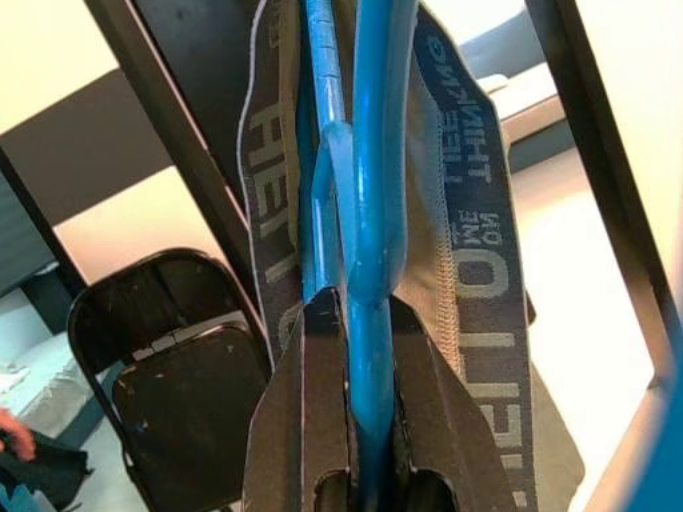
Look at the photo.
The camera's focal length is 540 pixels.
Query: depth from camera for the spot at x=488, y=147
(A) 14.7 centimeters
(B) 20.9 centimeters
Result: A
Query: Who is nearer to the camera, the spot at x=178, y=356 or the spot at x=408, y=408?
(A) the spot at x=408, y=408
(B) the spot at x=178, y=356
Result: A
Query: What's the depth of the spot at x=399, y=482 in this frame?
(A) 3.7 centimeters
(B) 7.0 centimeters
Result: B
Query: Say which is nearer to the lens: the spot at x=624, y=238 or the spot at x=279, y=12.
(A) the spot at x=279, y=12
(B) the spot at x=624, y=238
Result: A
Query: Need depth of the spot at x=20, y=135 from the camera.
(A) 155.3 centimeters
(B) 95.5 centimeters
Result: B
